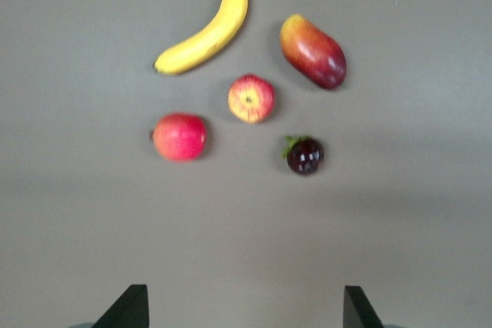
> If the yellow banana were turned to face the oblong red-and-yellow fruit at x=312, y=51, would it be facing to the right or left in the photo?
Right.
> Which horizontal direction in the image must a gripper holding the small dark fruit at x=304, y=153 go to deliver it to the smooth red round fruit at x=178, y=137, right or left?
Left.
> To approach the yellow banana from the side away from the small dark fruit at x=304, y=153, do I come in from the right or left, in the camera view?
Left.
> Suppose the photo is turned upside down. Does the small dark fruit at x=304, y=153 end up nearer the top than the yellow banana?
Yes.
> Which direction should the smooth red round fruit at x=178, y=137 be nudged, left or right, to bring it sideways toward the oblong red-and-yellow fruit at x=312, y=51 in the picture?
Right.
